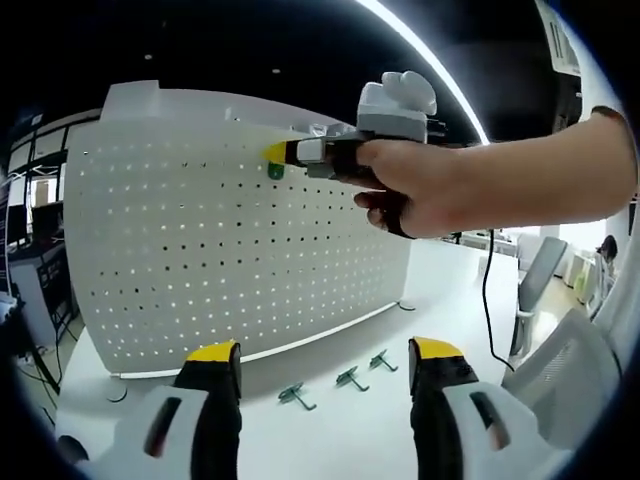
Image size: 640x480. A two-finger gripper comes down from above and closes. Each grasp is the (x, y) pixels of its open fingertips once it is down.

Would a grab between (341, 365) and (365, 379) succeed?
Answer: Yes

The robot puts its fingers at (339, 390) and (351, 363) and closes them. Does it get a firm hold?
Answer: No

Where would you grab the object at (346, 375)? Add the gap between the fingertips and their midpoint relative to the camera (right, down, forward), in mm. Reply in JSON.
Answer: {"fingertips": [[336, 370], [358, 383]], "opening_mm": 44, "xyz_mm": [39, 210, 288]}

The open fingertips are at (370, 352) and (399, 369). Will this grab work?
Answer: Yes

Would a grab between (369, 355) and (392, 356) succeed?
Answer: Yes

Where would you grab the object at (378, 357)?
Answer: [[367, 357], [395, 362]]

